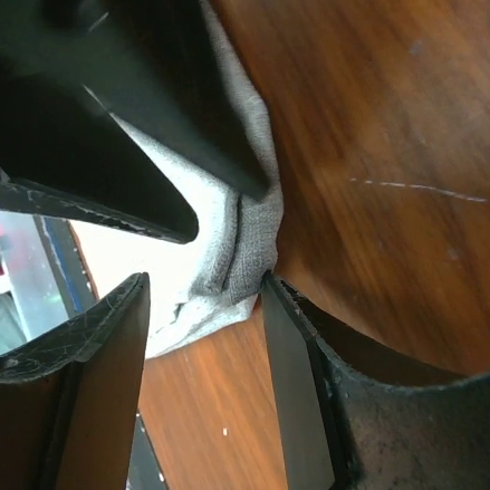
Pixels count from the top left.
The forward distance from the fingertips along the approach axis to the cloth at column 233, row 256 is 1.2 centimeters.
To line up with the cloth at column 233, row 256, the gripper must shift right.
